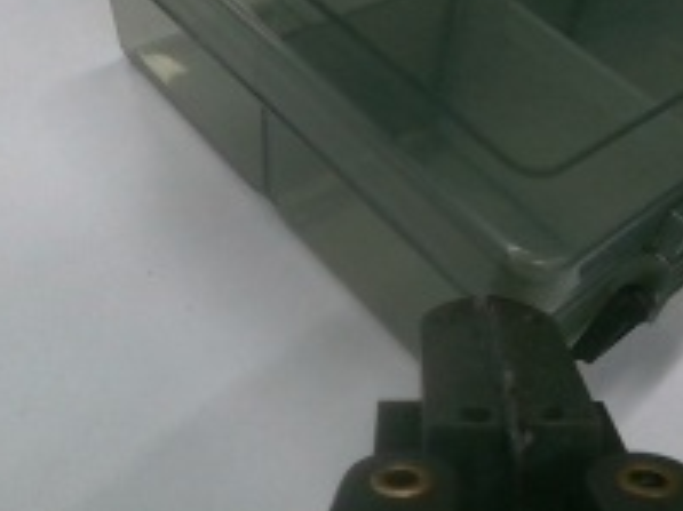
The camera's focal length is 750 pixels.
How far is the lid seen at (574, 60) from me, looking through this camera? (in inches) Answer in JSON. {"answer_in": 5}
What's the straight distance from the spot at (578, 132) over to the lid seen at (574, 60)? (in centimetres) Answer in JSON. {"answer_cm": 2}
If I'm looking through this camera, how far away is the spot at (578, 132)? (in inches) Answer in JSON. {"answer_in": 5}
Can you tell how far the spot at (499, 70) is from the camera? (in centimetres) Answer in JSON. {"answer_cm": 13}
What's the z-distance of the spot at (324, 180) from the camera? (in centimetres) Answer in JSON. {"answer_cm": 13}
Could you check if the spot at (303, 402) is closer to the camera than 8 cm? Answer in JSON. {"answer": false}
